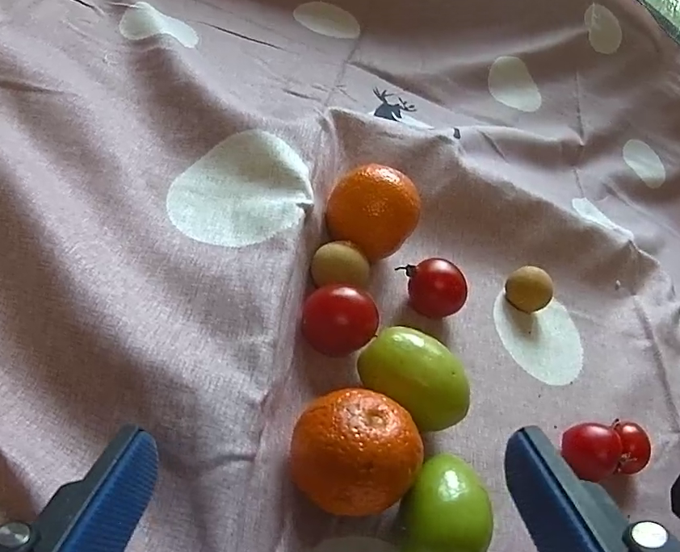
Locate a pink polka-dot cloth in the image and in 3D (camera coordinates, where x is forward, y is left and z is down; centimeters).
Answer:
[10,273], at (15.4, 12.1, -0.2)

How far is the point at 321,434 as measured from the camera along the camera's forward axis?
0.144 metres

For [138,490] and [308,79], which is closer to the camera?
[138,490]

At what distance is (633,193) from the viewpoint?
472mm

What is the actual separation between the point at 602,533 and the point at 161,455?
4.37 inches

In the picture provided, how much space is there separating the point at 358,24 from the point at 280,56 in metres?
0.142

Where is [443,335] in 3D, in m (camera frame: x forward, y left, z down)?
(0.236, -0.050, 0.029)

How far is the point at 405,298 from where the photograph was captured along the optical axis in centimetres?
24.2

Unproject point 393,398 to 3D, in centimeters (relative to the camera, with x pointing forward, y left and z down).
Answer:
(17.5, -2.0, 4.4)

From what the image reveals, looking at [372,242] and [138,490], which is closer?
[138,490]

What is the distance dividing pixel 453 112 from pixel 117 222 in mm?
315

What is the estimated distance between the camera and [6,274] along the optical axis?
155 mm

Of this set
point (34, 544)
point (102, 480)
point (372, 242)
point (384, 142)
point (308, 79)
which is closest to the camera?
point (34, 544)

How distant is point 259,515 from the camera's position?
0.128 metres

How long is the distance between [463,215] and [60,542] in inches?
10.42

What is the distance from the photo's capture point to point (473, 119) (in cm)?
41.5

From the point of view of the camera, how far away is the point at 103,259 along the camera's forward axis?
0.545ft

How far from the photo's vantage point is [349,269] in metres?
0.210
